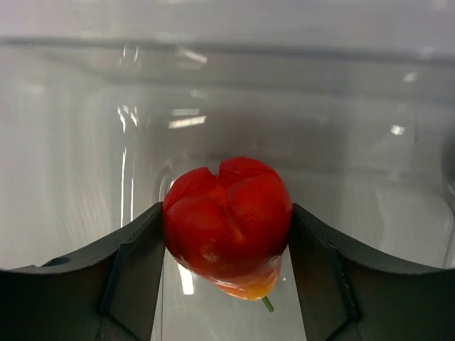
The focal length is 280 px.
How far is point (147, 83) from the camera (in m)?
0.162
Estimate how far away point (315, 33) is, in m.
0.146
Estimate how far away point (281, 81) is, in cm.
15.3
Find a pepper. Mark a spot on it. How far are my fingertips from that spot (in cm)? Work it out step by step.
Where the fingertips would meet: pixel (227, 209), depth: about 14.9 cm
Pepper: pixel (228, 218), depth: about 11.7 cm
Forward = object depth - fingertip depth = 11.7 - 14.9 = -3.2 cm
Right of the fingertips: about 0.1 cm
Down from the fingertips: about -0.1 cm
Straight-line distance = sqrt(forward^2 + right^2 + down^2) = sqrt((-3.2)^2 + 0.1^2 + (-0.1)^2) = 3.2 cm
